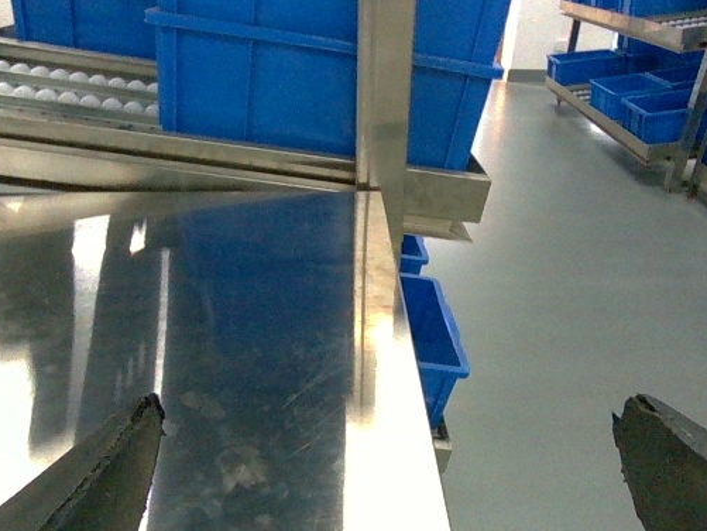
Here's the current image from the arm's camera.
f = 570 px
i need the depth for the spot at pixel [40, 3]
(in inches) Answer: Depth: 44.5 inches.
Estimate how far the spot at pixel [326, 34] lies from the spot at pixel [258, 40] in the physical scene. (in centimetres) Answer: About 9.0 centimetres, straight-line.
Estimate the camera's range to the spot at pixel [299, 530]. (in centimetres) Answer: Estimated at 30.6 centimetres.
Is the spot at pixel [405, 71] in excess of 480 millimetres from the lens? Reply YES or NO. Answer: YES
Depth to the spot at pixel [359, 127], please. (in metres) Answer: About 0.720 metres from the camera.
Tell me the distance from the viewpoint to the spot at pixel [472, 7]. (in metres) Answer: The spot at pixel [472, 7] sits about 0.735 metres away.
